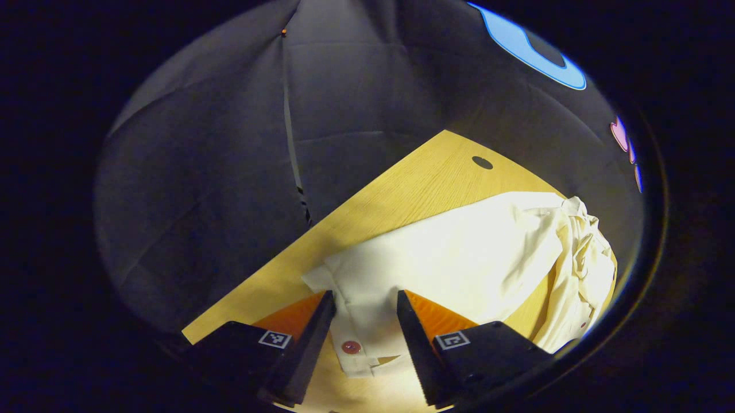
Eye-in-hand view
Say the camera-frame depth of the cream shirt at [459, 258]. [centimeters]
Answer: about 18 cm
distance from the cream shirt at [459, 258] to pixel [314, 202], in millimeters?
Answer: about 544 mm
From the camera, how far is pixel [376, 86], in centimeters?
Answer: about 40 cm
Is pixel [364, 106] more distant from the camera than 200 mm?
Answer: yep
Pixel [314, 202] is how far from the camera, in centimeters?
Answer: about 63 cm
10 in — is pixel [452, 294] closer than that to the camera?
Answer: yep
